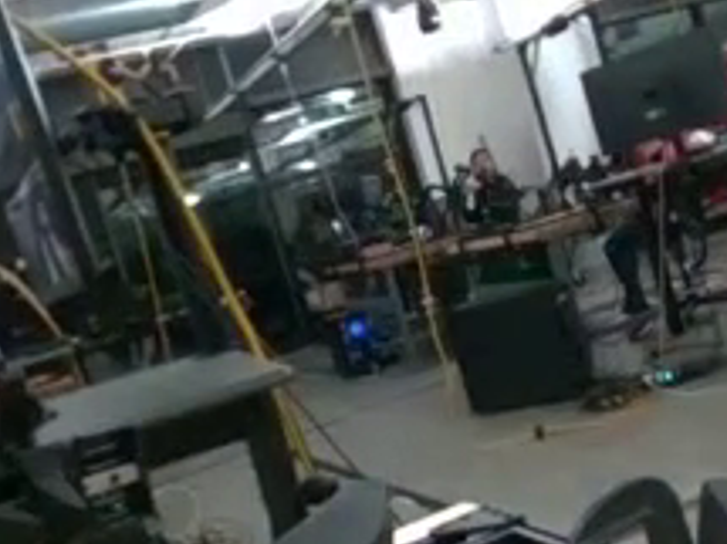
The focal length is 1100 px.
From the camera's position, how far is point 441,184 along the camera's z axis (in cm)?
576.3

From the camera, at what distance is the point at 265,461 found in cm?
129.8

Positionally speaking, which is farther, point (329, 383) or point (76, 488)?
point (329, 383)

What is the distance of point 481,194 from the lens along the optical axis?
5477 mm

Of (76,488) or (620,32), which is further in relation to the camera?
(620,32)

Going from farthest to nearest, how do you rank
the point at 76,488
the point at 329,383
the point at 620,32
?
the point at 329,383 → the point at 620,32 → the point at 76,488

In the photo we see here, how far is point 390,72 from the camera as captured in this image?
5.80 metres

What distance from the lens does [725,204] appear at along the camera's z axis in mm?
5144

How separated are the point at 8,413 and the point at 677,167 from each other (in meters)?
4.28

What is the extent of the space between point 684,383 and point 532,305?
768 mm

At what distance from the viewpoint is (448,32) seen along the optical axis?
19.126 feet

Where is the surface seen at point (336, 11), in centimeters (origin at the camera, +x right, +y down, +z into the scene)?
(-12.0, -131.7, 568.8)

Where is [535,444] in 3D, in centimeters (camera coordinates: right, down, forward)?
(72.5, 71.8, 450.8)

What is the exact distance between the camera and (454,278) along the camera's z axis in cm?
577.3

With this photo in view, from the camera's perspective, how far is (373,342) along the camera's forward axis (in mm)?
6081

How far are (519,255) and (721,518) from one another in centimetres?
526.1

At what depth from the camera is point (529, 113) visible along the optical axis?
18.954 feet

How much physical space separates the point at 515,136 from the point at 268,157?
1305 mm

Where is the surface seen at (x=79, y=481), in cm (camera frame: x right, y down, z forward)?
(-15.1, 11.3, 60.0)

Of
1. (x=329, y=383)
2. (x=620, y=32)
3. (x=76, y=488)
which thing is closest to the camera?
(x=76, y=488)

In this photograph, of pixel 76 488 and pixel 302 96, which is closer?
pixel 76 488

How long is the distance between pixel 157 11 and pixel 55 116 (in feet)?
14.39

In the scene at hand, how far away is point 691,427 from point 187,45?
10.819 ft
